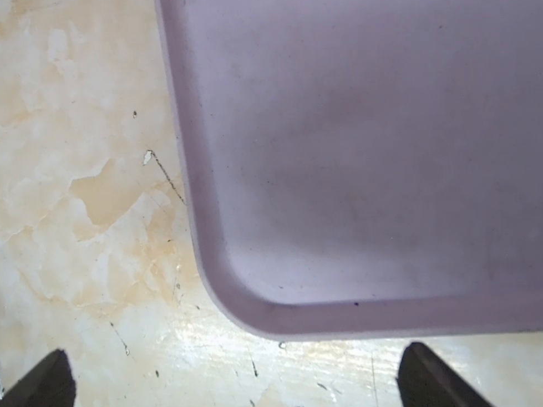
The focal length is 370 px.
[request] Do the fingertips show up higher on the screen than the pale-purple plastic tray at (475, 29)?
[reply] No.
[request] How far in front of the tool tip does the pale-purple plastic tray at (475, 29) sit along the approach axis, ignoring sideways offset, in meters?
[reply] Roughly 0.079m ahead of the tips.
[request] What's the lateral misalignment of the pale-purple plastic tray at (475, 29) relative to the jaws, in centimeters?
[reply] Something like 9.0cm to the right.
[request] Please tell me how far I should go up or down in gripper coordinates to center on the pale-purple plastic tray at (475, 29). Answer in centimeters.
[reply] It's 6.4cm up in the gripper's frame.
